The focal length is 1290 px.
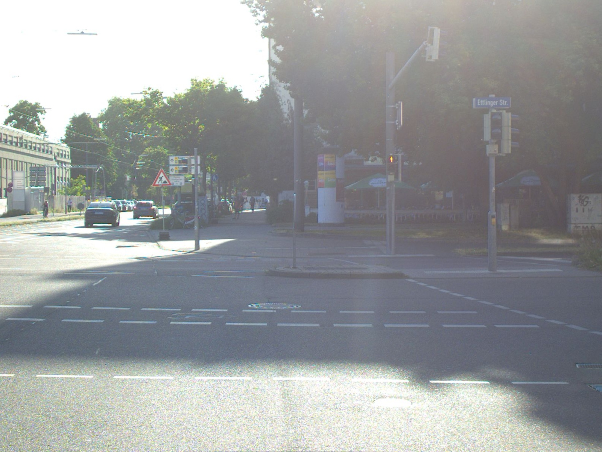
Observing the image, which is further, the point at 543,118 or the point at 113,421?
the point at 543,118

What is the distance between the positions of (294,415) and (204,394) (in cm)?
122

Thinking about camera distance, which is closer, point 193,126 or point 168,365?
point 168,365

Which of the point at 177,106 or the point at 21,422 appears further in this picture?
the point at 177,106

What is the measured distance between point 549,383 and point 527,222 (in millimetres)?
38780

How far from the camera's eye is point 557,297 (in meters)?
20.4

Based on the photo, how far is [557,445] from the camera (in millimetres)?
8661

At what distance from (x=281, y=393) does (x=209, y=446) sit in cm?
230

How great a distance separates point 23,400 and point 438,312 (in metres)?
9.24

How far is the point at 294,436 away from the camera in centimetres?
882

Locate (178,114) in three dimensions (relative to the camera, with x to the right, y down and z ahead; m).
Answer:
(-7.23, -6.50, 75.73)

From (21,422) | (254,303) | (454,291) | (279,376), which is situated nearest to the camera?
(21,422)

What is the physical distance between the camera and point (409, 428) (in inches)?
360

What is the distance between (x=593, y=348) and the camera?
14312mm

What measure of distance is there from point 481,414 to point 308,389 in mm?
1692

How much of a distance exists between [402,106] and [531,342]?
2615 centimetres

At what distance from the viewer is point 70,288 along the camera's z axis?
71.0ft

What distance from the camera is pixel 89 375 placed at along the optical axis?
1157 centimetres

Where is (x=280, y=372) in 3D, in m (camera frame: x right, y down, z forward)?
(-0.19, 1.35, 11.95)

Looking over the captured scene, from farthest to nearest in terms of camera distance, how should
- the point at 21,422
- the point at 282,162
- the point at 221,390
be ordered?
the point at 282,162, the point at 221,390, the point at 21,422

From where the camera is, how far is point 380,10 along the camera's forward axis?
4845 centimetres

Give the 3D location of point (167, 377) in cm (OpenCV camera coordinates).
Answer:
(-119, 135, 1152)

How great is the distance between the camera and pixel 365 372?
39.6ft
